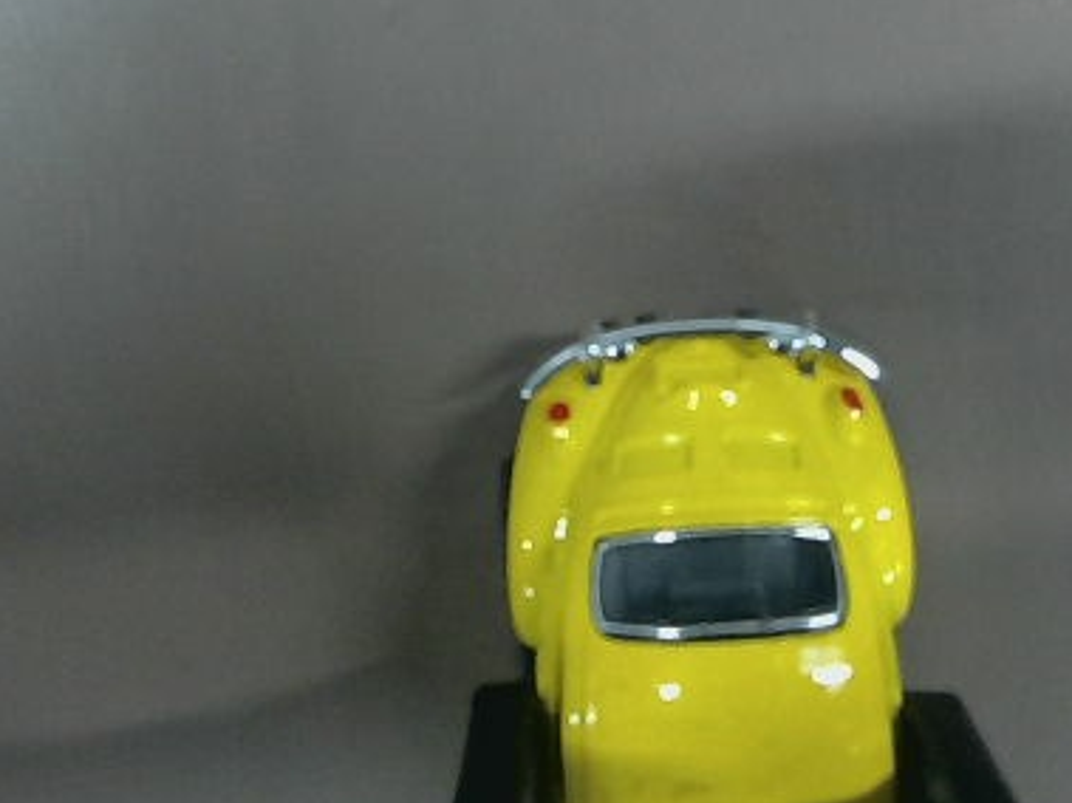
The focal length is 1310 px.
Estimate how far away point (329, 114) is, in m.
0.16
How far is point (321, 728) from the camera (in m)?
0.18
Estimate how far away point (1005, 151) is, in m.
0.16
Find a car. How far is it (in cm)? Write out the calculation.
Location: (708, 521)
Endpoints: (524, 644), (895, 644)
Apparent span = 895 − 524 = 371 px
Real span ≈ 4.1 cm
Distance = focal length × real span / apparent span = 1310 × 4.1 / 371 = 14.5 cm
